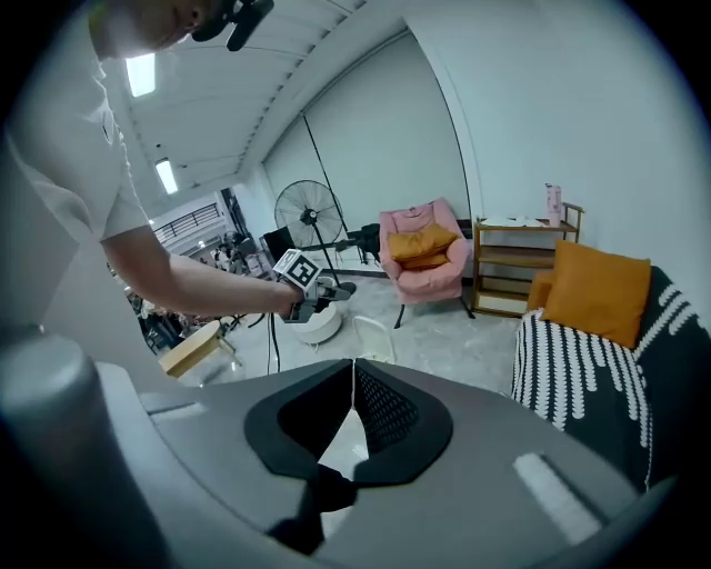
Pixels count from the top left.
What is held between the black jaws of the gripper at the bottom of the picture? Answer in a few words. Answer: A thin, whitish object
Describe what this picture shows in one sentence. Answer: A fisheye view over a gripper shows a person in a white shirt reaching out an arm in a bright room with a pink armchair, a large standing fan, a wooden shelf and a seat with a black and white cover and an orange cushion.
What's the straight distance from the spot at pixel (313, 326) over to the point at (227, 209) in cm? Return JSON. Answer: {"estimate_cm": 757}
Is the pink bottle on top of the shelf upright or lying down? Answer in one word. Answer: Upright
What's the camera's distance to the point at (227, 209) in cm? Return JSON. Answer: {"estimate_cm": 578}
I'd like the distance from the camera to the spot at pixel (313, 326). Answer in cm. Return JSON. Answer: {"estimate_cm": 138}
